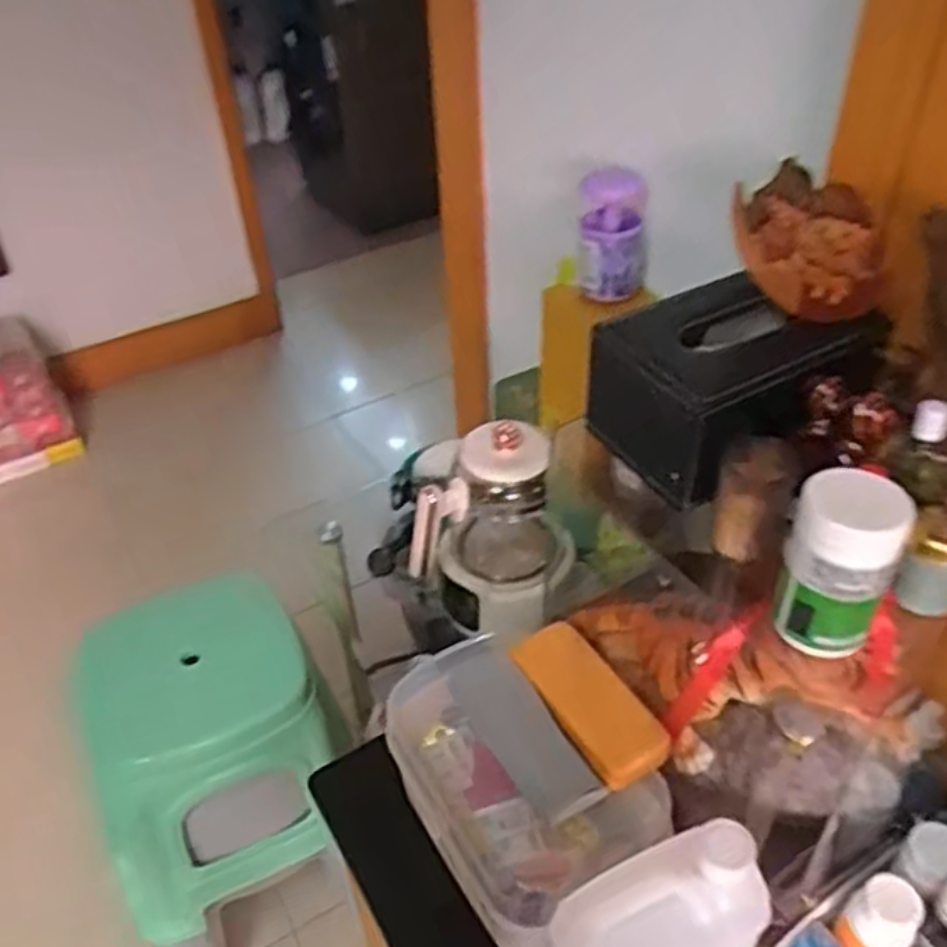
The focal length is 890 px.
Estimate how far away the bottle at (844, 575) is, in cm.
57.7
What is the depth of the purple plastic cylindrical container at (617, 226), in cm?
102.1
